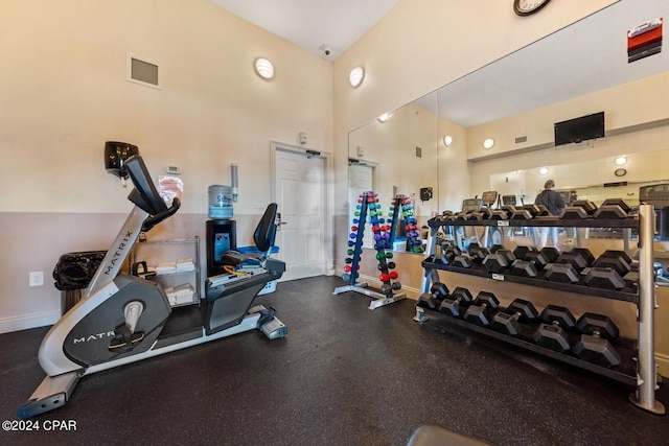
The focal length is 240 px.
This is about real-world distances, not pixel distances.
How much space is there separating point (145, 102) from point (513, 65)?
3846 mm

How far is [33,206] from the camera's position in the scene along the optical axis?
2.31 meters

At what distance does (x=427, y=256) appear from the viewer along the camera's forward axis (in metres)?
2.44

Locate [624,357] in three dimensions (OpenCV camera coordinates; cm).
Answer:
(173, 80, 146)

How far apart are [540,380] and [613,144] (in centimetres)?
174

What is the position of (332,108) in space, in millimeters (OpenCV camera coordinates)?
(-28, -2084, 4426)

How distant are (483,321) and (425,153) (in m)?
2.00

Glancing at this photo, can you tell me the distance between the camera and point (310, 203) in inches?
167

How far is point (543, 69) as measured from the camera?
208cm

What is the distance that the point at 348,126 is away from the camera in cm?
409

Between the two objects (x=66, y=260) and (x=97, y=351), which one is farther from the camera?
(x=66, y=260)

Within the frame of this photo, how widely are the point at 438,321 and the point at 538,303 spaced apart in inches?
32.9

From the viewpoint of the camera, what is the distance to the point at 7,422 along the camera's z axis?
1229 millimetres

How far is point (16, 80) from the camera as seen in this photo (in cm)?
223

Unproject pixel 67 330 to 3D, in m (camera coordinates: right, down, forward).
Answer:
(-1.58, 0.64, 1.44)

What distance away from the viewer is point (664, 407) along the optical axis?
128 centimetres

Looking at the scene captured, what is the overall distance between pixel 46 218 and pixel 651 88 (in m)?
5.00

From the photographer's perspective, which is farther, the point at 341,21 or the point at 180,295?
the point at 341,21

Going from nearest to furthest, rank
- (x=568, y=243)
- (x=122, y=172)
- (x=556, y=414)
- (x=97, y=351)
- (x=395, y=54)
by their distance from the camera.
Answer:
(x=556, y=414) → (x=97, y=351) → (x=568, y=243) → (x=122, y=172) → (x=395, y=54)

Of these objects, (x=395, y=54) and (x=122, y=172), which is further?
(x=395, y=54)

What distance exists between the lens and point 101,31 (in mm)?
2580

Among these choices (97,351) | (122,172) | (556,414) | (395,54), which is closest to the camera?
(556,414)

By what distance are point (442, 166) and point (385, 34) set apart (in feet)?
6.93
